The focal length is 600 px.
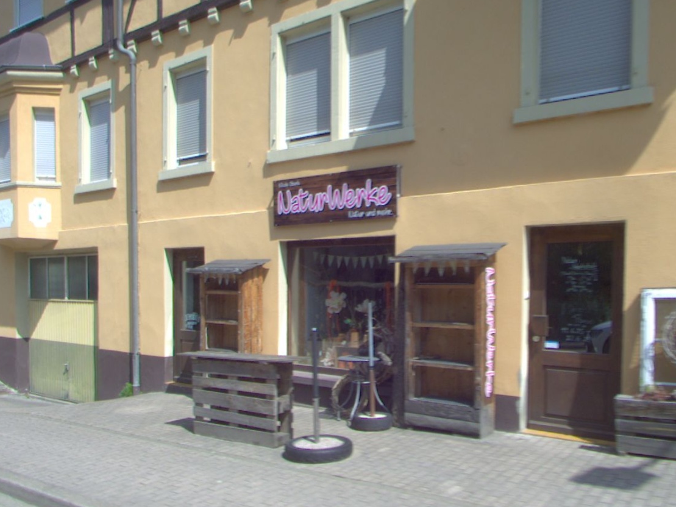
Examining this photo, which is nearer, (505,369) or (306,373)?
(505,369)

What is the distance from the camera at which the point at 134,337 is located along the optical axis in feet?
33.8

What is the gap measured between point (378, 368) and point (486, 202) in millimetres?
2151

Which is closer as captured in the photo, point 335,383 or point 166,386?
point 335,383

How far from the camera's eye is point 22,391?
12.7m

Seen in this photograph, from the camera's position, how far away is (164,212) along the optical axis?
9921mm

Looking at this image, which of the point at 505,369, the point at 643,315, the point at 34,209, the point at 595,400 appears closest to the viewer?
the point at 643,315

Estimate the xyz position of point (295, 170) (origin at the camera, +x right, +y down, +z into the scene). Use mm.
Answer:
(-563, -1057, 8156)

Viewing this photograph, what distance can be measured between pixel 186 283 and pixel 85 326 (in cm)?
300

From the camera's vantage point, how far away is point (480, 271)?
5.95 m

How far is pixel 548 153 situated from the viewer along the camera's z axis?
6.10m

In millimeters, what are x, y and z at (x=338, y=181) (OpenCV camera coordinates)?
(5, -861, 7584)

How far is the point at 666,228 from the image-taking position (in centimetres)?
537

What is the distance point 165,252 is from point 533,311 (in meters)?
6.11

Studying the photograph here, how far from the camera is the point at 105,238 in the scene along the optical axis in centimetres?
1087

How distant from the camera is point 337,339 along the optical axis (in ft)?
26.6

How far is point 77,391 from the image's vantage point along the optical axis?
11.9 metres

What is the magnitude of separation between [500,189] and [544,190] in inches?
18.5

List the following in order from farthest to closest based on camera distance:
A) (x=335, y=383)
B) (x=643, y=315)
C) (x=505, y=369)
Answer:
(x=335, y=383) > (x=505, y=369) > (x=643, y=315)

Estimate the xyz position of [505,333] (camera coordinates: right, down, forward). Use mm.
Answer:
(1772, 818, 6243)

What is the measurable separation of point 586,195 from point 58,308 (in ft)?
34.6

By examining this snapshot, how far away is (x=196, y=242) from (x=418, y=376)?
4.38 m

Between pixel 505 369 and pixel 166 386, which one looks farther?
pixel 166 386
